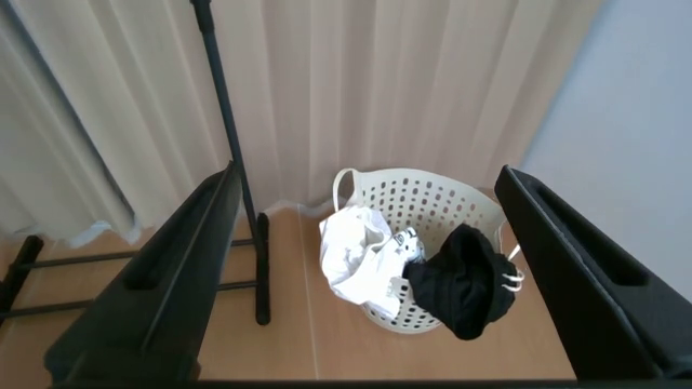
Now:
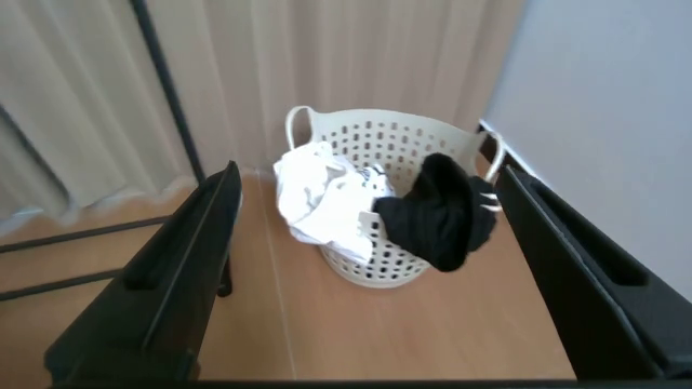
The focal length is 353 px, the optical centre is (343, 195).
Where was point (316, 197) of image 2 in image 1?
[354, 257]
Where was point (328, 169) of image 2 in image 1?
[366, 229]
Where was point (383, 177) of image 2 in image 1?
[414, 239]
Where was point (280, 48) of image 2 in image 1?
[331, 106]
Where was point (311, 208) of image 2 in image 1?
[350, 268]
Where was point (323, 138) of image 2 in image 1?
[363, 193]
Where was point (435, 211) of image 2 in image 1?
[459, 284]
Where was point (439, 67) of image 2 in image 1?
[476, 126]
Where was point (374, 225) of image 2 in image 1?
[403, 287]
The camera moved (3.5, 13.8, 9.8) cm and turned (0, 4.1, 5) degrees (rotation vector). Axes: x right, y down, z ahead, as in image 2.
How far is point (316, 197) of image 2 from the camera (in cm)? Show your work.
In image 1: (354, 257)
Lens distortion: small
With the camera's turn undone = (354, 257) rotated by (0, -4.1, -5) degrees = (334, 257)
Shift in y = 257 - 197 = 60 px
Pixels from centre = 257 - 195 = 62 px
Depth = (focal length * move down - pixels from centre * move ahead) / shift = (353 * 13.8 - 62 * 9.8) / 60 = (4871.4 - 607.6) / 60 = 4263.8 / 60 = 71.1 cm
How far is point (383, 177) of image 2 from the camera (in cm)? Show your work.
In image 1: (414, 239)
Lens distortion: small
With the camera's turn undone = (414, 239) rotated by (0, -4.1, -5) degrees = (392, 233)
Shift in y = 233 - 177 = 56 px
Pixels from centre = 233 - 195 = 38 px
Depth = (focal length * move down - pixels from centre * move ahead) / shift = (353 * 13.8 - 38 * 9.8) / 56 = (4871.4 - 372.4) / 56 = 4499 / 56 = 80.3 cm
